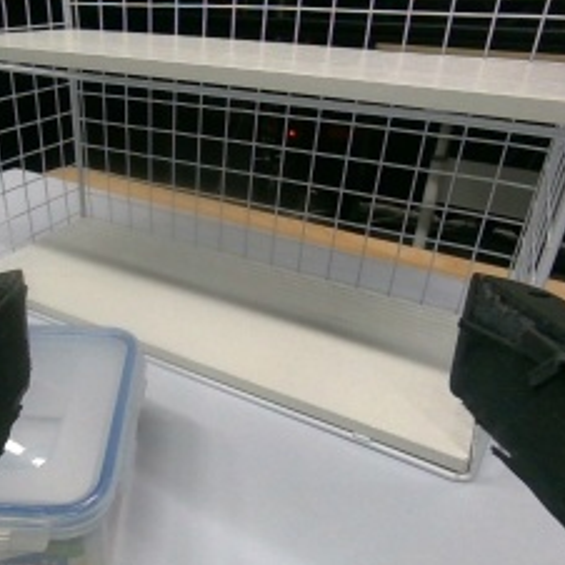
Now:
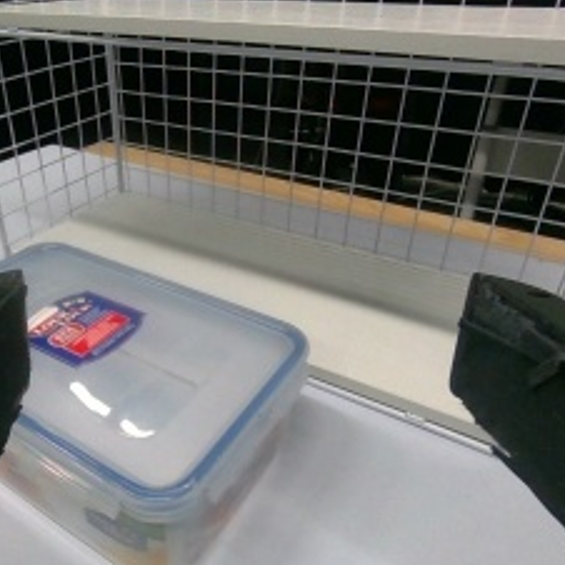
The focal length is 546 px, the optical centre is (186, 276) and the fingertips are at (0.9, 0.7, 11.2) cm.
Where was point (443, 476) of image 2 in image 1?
[387, 493]
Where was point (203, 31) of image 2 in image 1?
[163, 70]
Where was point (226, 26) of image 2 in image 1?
[184, 66]
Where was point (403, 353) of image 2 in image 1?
[353, 376]
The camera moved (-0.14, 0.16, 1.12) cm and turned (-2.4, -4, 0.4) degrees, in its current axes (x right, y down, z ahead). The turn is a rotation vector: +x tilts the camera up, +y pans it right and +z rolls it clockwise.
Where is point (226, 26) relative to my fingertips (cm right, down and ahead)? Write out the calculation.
In image 1: (184, 66)
Lens distortion: small
With the camera's turn undone = (184, 66) rotated by (2.4, 4, -0.4) degrees = (221, 39)
Disparity in y = 39 - 26 = 13 px
Pixels from centre = 39 - 276 = -237 px
Depth = (focal length · move down - pixels from centre · move ahead) / disparity = (546 · 0.16 - (-237) · 1.12) / 13 = (87.36 - (-265.44)) / 13 = 352.8 / 13 = 27.1 cm
Right of the camera = (x - centre x) · depth / focal length = (226 - 186) · 27.1 / 546 = 2.0 cm
Down from the camera = (y - centre y) · depth / focal length = (26 - 276) · 27.1 / 546 = -12.4 cm
From the fingertips = (right, down, depth) - fingertips = (2.0, -12.4, 27.1) - (0.9, 0.7, 11.2) = (1.1, -13.1, 15.9) cm
Would closing now pinch that exact spot? no
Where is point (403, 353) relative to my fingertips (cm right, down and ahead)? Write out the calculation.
In image 1: (353, 376)
Lens distortion: small
With the camera's turn undone = (353, 376) rotated by (2.4, 4, -0.4) degrees = (395, 353)
Disparity in x = 395 - 403 = -8 px, too small to triangulate
Estimated depth ≈ 33.2 cm
Right of the camera = (x - centre x) · depth / focal length = (403 - 186) · 33.2 / 546 = 13.2 cm
Down from the camera = (y - centre y) · depth / focal length = (353 - 276) · 33.2 / 546 = 4.7 cm
From the fingertips = (right, down, depth) - fingertips = (13.2, 4.7, 33.2) - (0.9, 0.7, 11.2) = (12.3, 4.0, 22.0) cm
Would closing now pinch that exact spot? no
